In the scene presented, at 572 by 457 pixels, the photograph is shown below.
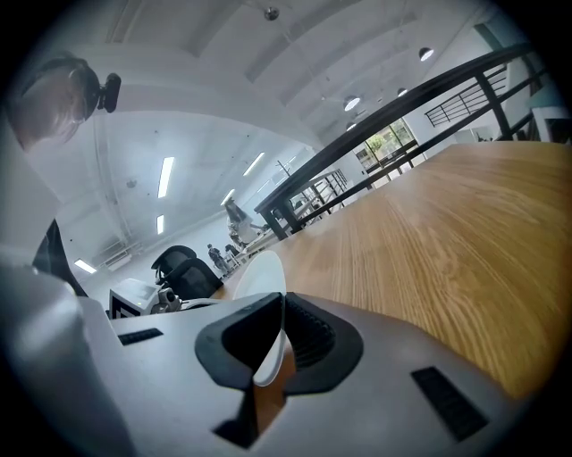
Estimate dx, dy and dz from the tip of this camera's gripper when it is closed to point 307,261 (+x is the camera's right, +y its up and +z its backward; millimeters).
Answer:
(68, -35, -235)

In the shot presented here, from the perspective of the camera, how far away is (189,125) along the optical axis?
7.665 ft

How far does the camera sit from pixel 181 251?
0.693 metres

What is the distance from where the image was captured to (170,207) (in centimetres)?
456.9

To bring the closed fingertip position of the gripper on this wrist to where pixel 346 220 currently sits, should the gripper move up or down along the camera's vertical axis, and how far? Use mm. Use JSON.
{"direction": "up", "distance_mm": 73}

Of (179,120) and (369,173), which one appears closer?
(179,120)

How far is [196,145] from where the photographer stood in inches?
121.28

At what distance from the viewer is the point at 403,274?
12.6 centimetres

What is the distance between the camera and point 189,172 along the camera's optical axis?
3.822m

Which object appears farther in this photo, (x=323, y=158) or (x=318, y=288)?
(x=323, y=158)

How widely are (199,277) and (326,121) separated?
7972mm

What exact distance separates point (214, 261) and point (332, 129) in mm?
8832

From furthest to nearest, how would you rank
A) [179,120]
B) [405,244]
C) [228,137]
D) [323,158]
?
[228,137]
[179,120]
[323,158]
[405,244]

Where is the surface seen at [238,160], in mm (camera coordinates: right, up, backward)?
(-2003, 2925, -5363)

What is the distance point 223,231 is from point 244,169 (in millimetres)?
3610

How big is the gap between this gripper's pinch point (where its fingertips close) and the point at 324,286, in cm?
13.8

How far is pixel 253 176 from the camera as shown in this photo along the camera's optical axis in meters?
6.323

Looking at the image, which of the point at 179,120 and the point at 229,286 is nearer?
the point at 229,286

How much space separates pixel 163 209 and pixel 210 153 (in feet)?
9.709

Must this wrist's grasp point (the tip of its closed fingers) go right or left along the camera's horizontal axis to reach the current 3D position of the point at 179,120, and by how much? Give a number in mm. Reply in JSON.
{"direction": "left", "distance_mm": 2263}

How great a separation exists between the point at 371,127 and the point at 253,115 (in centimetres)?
192.3

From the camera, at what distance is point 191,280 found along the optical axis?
0.643m

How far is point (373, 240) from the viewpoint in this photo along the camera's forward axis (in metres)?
0.228

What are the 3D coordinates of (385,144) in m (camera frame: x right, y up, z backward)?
(5.691, 4.679, -5.818)

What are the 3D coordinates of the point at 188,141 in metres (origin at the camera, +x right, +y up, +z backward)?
(-2.500, 2.239, -2.725)

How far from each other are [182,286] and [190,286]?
0.046 meters

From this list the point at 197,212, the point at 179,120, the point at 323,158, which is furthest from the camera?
the point at 197,212
